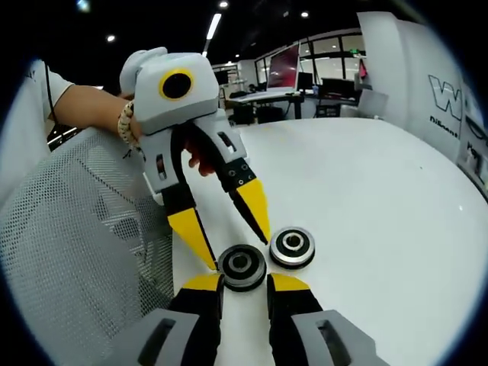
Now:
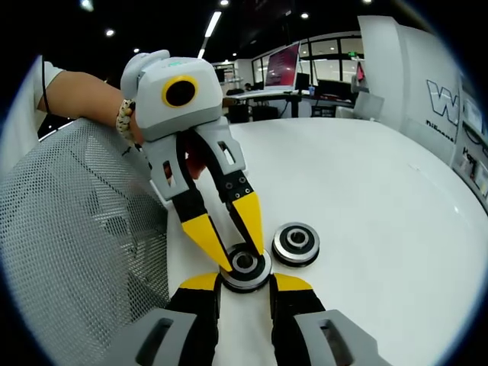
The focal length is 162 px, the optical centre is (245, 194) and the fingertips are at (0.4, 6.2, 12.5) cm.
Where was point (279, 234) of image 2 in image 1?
[275, 238]
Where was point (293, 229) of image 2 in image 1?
[289, 233]
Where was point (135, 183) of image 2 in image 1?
[139, 188]
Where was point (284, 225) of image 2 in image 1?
[281, 229]
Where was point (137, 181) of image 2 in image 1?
[141, 185]
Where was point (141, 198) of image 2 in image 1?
[147, 203]
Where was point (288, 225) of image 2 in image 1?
[284, 229]
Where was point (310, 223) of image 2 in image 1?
[306, 226]
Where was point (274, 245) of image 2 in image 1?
[271, 249]
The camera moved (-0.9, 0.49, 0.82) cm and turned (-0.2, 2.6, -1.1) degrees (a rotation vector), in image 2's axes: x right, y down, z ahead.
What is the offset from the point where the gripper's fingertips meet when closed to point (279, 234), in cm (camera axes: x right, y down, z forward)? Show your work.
In image 1: (275, 238)
Lens distortion: too large to triangulate
Depth ≈ 13.9 cm
Right of the camera ≈ 3.0 cm
Down from the camera ≈ 3.6 cm
Offset = (right, down, depth) - fingertips = (3.0, 3.6, 13.9) - (0.4, 6.2, 12.5) = (2.6, -2.6, 1.4) cm
Would the fingertips close on that exact spot? no
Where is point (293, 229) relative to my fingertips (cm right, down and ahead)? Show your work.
In image 1: (289, 233)
Lens distortion: small
Corrected for the turn = (289, 233) rotated by (0.2, -2.6, 1.1) degrees = (280, 233)
Disparity in x = 280 - 293 = -13 px
Pixels from centre = 280 - 245 = 35 px
Depth = (focal length × move right - pixels from centre × move ahead) / disparity = (162 × (-0.9) - 35 × 0.82) / (-13) = (-145.8 - 28.7) / (-13) = -174.5 / (-13) = 13.4 cm
Right of the camera ≈ 4.2 cm
Down from the camera ≈ 3.0 cm
Offset = (right, down, depth) - fingertips = (4.2, 3.0, 13.4) - (0.4, 6.2, 12.5) = (3.8, -3.2, 0.9) cm
Would the fingertips close on that exact spot? no
